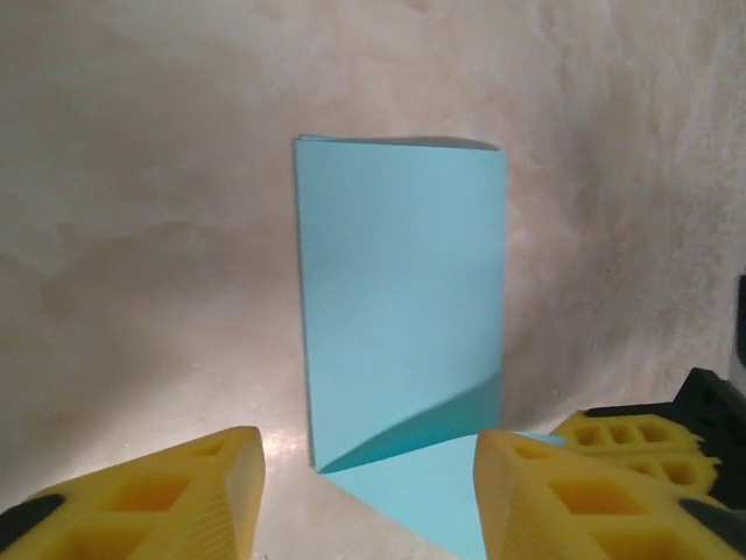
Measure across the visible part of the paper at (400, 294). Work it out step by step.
True size ~ 13.9 cm
Edge pixels: (400, 140), (400, 522)
Size in pixels = 522 - 140 = 382 px
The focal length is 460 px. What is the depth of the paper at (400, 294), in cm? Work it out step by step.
Distance from the camera = focal length * true size / size in pixels = 460 * 13.9 / 382 = 16.7 cm
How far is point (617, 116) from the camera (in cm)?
25.9
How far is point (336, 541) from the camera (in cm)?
15.2
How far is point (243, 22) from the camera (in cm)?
11.0
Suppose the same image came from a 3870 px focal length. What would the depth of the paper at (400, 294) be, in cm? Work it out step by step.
Distance from the camera = focal length * true size / size in pixels = 3870 * 13.9 / 382 = 140.8 cm
